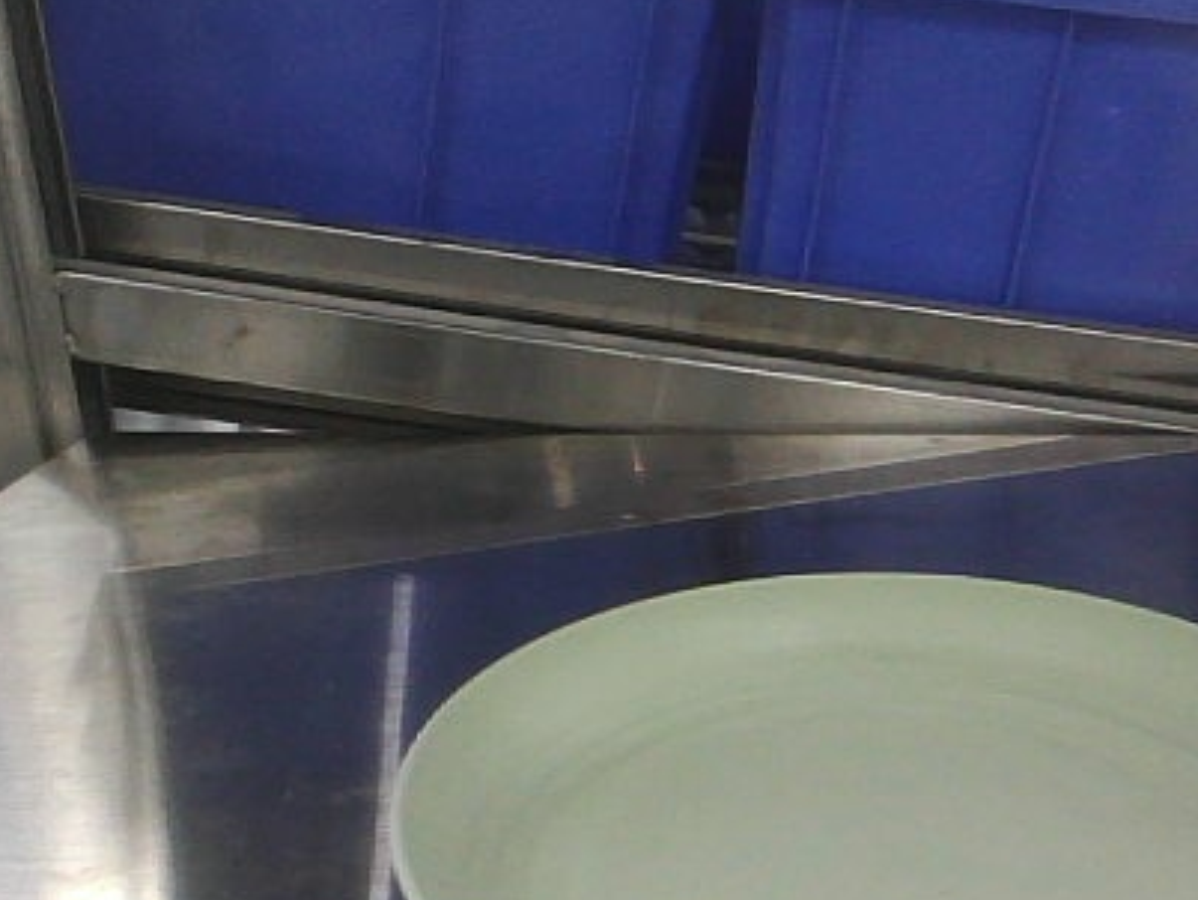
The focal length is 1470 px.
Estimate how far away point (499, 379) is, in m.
0.66
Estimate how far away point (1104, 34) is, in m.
0.66
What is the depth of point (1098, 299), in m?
0.71
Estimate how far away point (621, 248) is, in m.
0.78
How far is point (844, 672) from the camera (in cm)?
41.6
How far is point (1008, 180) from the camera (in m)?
0.69
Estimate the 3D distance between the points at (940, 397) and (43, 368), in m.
0.41
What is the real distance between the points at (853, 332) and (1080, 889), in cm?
42.0
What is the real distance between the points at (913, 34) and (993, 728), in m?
0.41
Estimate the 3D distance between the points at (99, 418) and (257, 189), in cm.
14.7
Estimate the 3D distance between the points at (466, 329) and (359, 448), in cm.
9.8
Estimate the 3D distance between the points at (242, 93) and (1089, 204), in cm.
41.7
